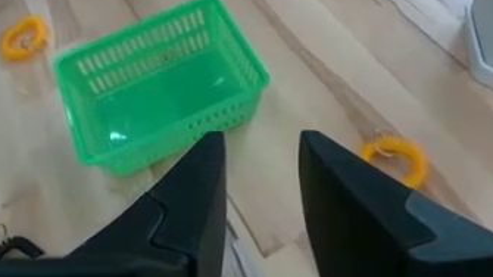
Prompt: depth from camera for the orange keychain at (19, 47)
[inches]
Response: 19.4 in

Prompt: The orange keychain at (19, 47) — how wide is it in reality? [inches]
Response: 2.1 in

